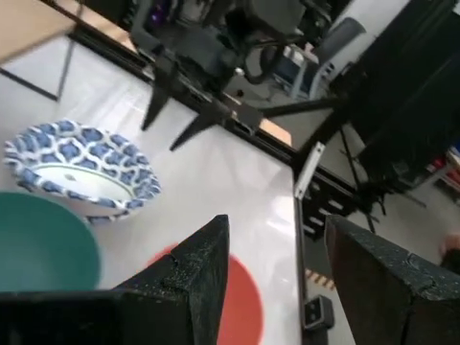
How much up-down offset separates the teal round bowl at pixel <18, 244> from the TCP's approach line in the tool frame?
On the wrist cam picture, the teal round bowl at pixel <18, 244> is away from where the fingers aim, vertically, by 11.3 centimetres down.
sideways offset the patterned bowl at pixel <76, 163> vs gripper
Measured left/right from the fingertips, the patterned bowl at pixel <76, 163> sits 26.3 centimetres left.
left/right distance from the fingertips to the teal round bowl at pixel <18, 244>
Measured left/right from the fingertips, the teal round bowl at pixel <18, 244> sits 23.9 centimetres left.
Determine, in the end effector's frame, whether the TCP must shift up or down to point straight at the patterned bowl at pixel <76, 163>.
For pointing at the patterned bowl at pixel <76, 163>, the required vertical shift in the gripper's own frame is down.
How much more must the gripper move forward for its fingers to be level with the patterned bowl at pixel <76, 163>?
To be level with the patterned bowl at pixel <76, 163>, the gripper must still advance 32.8 centimetres.
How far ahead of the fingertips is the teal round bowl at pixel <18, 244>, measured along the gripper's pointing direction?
The fingertips would draw level with the teal round bowl at pixel <18, 244> after a forward move of 16.5 centimetres.
